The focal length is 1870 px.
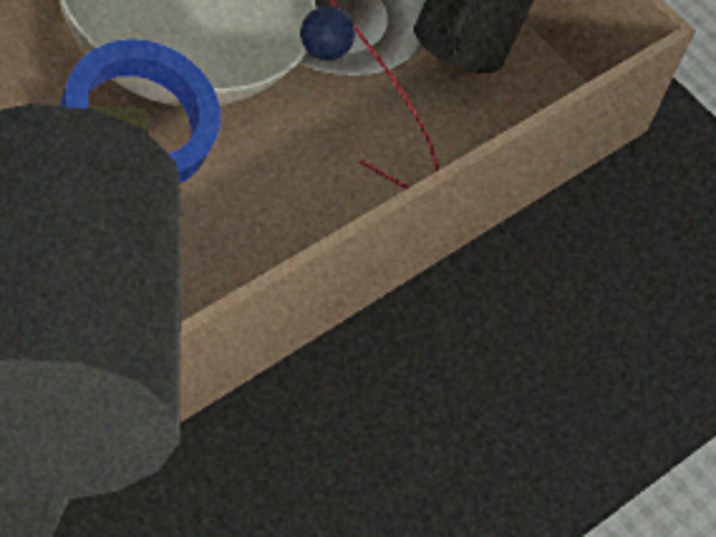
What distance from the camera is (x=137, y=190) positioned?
0.670 metres

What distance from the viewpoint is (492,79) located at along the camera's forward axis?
1465 mm

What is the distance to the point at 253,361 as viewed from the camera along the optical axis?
125.2 centimetres

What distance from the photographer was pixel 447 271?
1354 mm

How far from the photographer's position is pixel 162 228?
677 mm

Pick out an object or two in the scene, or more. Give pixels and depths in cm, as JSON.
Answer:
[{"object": "ball", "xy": [326, 34], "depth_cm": 132.7}, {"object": "bowl", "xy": [200, 18], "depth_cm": 143.0}]

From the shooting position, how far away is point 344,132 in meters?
1.406
